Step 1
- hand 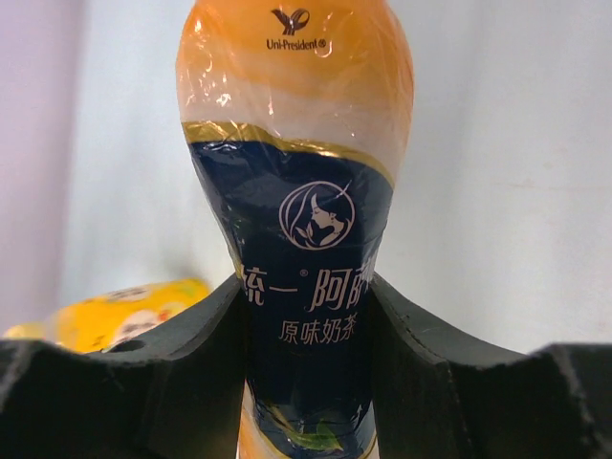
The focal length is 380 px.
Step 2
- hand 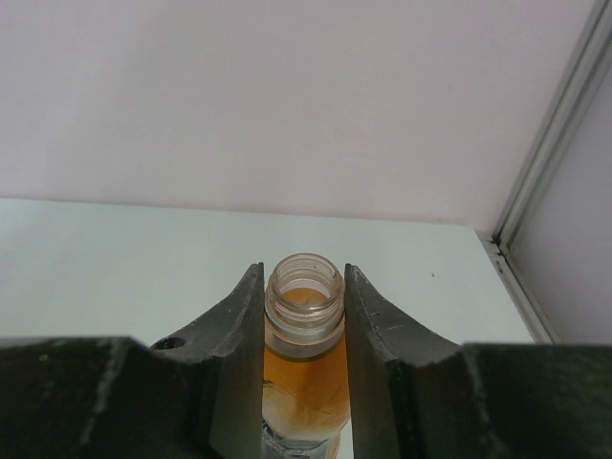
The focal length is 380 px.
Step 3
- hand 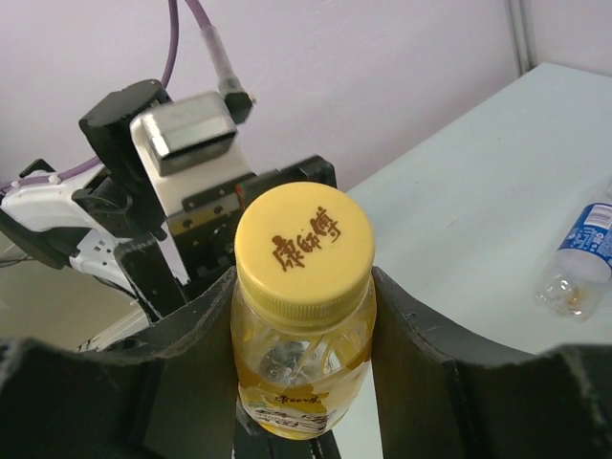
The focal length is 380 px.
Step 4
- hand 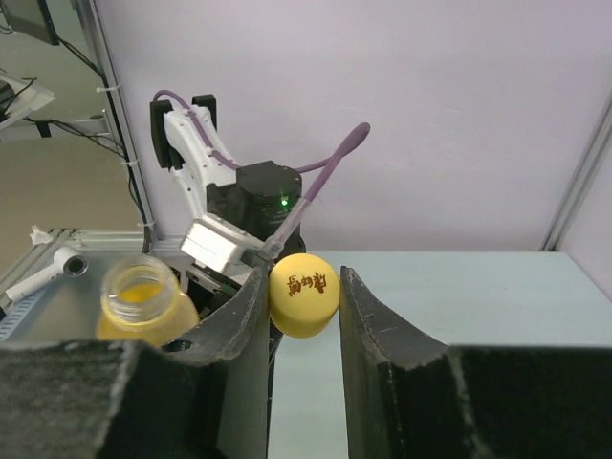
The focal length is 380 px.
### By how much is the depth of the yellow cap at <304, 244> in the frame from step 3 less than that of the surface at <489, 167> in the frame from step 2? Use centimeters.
45cm

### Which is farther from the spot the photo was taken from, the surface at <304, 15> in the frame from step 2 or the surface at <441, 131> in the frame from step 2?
The surface at <441, 131> in the frame from step 2

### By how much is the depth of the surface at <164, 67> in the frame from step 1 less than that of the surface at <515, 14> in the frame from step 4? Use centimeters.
13cm

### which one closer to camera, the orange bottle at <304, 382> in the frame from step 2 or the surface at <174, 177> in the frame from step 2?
The orange bottle at <304, 382> in the frame from step 2

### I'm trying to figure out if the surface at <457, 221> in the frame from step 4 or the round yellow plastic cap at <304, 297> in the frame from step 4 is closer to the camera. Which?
The round yellow plastic cap at <304, 297> in the frame from step 4

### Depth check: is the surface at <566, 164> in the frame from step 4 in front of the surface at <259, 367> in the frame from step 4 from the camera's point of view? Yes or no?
No

